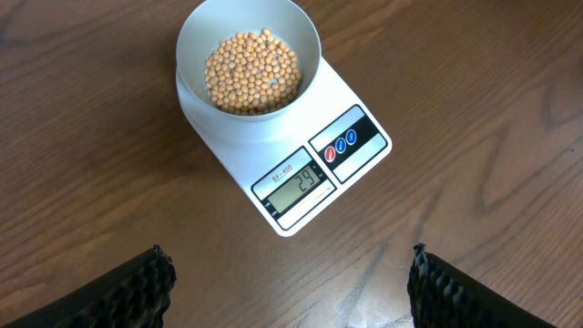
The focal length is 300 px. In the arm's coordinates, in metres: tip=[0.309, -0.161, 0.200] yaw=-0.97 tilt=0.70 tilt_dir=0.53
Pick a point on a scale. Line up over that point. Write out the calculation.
Scale: at (296, 153)
Spot straight below the gripper: (279, 246)
Offset right in the picture ≈ 0.015 m
Offset up in the picture ≈ 0.091 m
Picture right, in the arm's axes = (cos(yaw), sin(yaw)) = (cos(-0.97), sin(-0.97)) = (0.565, -0.825)
Picture up, in the arm's axes = (-sin(yaw), cos(yaw)) = (0.825, 0.565)
Move = offset right · picture right + offset up · picture up = 0.015 · (0.565, -0.825) + 0.091 · (0.825, 0.565) = (0.084, 0.039) m
Target = tip + move = (0.309, -0.161) + (0.084, 0.039) = (0.393, -0.122) m
Length of the move = √(0.084² + 0.039²) = 0.093 m
Lined up before the move (within 0.02 m)? 0.093 ≥ 0.02, so no
